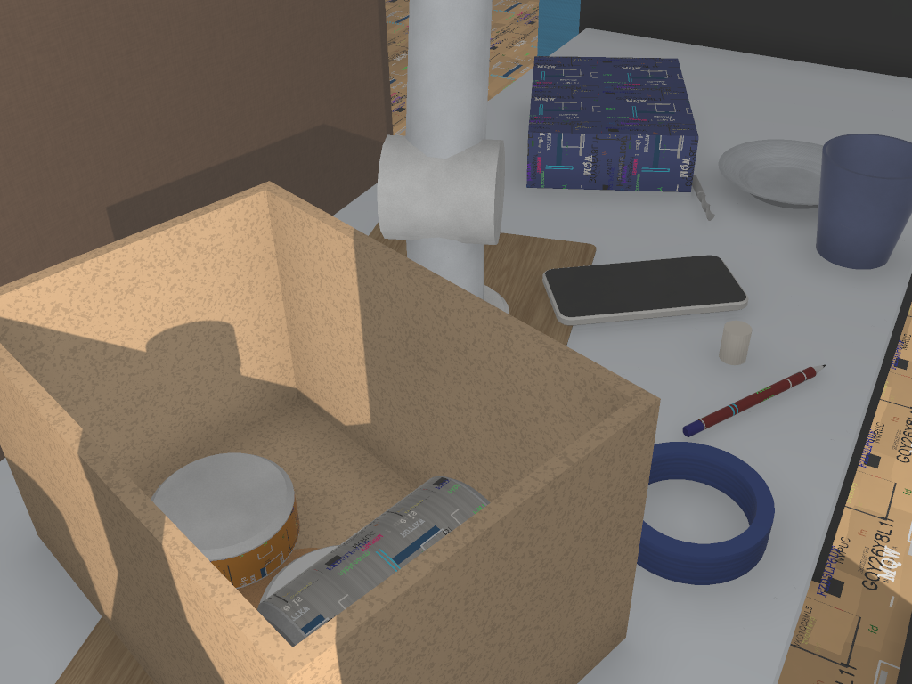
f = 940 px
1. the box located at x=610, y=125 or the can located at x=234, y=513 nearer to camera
the can
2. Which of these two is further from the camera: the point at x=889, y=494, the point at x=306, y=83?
the point at x=889, y=494
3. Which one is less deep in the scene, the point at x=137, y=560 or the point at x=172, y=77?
the point at x=137, y=560
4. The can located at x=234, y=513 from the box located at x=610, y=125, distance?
56.7 cm
